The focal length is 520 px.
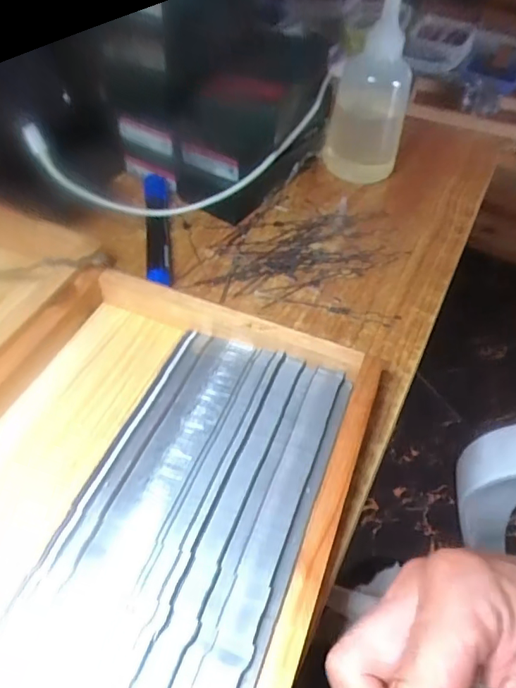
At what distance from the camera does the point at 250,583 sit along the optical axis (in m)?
0.229

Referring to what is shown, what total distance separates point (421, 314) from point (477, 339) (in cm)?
116.7

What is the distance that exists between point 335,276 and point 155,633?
0.856 ft

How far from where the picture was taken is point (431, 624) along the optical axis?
0.607 ft

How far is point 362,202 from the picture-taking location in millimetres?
449

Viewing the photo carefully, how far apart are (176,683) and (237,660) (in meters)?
0.025

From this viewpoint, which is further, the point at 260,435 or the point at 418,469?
the point at 418,469

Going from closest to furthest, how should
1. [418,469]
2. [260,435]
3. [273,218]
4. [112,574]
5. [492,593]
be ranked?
[492,593] → [112,574] → [260,435] → [273,218] → [418,469]

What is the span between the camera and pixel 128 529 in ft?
0.801

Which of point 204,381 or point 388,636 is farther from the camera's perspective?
point 204,381

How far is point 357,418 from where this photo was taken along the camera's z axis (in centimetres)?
27.6

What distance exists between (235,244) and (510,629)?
11.90 inches

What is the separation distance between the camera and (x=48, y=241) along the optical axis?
0.352 m

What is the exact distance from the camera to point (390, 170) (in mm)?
502

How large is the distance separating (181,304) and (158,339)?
1.15 inches

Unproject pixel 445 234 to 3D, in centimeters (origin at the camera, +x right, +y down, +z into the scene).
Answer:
(15.6, -9.1, 43.3)

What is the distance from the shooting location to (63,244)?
1.157 feet

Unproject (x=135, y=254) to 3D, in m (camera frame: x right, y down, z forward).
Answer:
(-0.092, -0.067, 0.390)

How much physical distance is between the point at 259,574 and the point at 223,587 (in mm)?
17

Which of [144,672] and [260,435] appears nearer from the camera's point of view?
[144,672]

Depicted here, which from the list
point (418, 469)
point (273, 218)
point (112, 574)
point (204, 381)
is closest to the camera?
point (112, 574)

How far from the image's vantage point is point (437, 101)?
1.803m

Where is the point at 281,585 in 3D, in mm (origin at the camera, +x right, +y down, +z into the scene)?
(10, 106, 229)
